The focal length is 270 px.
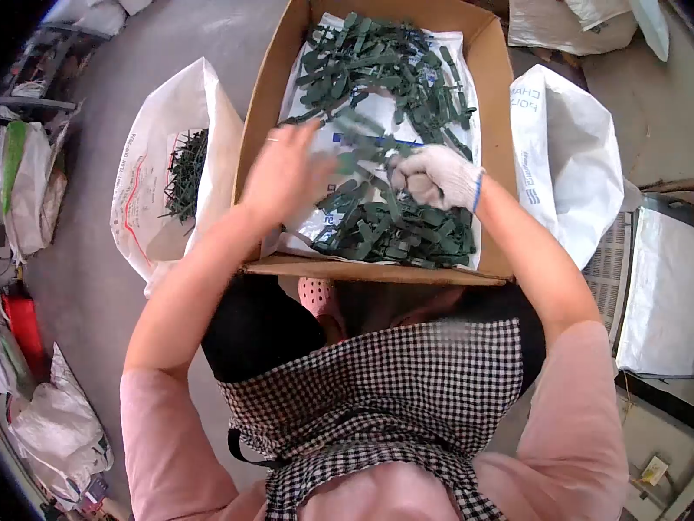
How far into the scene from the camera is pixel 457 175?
0.294 m

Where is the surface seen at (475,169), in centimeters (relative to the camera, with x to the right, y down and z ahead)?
(15.6, -11.3, 28.6)

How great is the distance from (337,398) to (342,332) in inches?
12.99

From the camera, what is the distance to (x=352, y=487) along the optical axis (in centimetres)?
18.3

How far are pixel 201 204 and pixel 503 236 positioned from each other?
44.2 cm

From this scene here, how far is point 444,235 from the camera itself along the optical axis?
0.510 m

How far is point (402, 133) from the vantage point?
1.910 feet

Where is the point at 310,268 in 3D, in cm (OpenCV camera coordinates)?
(-5.6, 1.1, 40.7)

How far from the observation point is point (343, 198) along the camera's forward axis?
56.1cm

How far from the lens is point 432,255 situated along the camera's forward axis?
0.512m

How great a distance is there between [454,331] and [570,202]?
360 millimetres

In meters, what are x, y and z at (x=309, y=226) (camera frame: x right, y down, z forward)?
(-0.079, -0.072, 0.564)

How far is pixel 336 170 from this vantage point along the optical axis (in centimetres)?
55.8

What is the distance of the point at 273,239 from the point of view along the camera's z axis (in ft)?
1.663

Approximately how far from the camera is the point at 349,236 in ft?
1.815
